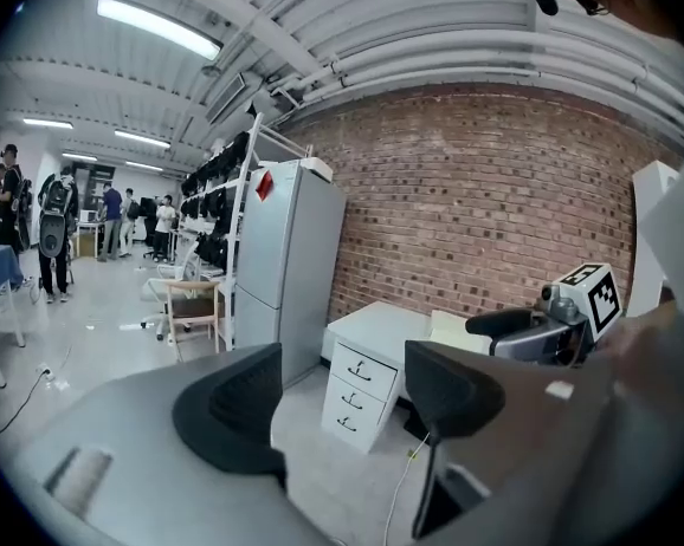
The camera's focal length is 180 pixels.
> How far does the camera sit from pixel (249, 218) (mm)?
Approx. 1120 mm.
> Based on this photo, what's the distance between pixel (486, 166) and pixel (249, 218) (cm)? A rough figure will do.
Approx. 163 cm.
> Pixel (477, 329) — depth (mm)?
Approx. 210 mm.
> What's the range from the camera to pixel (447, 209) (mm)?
Approx. 996 mm.
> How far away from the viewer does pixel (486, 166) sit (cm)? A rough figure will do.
Approx. 82 cm.
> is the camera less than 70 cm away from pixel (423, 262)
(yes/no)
No.
